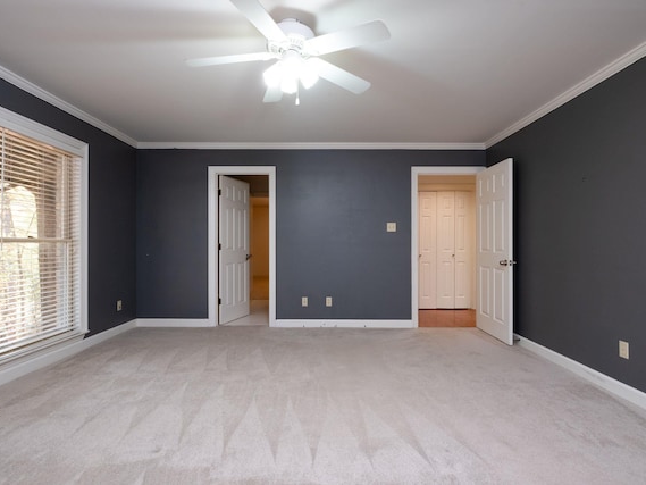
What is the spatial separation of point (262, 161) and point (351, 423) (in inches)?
134

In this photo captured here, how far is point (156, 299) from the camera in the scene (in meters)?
4.41

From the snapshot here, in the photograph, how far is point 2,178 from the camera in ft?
8.36

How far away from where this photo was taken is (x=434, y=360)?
317cm

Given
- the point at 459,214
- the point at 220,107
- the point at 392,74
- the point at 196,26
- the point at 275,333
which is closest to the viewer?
the point at 196,26

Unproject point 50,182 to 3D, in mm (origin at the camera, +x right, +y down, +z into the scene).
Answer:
(-2542, -561, 3070)

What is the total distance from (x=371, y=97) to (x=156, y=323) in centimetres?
383

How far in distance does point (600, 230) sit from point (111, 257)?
4.86m

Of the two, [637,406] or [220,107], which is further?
[220,107]

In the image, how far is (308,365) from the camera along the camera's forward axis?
9.94 ft

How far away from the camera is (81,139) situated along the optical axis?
11.1 ft

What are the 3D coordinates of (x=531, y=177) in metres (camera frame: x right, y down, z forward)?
(2.17, -0.67, 3.49)

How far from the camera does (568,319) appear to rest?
3.00 m

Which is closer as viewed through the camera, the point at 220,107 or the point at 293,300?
the point at 220,107

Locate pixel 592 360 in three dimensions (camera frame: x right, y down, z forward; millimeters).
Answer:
(2179, 957, 2725)

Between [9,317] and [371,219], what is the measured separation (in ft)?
12.3

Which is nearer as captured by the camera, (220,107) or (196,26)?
(196,26)

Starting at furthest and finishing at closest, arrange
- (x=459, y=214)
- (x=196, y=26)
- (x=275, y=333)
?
(x=459, y=214), (x=275, y=333), (x=196, y=26)

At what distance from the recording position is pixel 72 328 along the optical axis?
328cm

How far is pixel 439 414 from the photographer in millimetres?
2180

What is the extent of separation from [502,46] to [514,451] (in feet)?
8.12

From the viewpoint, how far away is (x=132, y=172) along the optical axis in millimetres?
4328

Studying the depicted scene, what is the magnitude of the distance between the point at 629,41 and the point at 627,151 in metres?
0.72
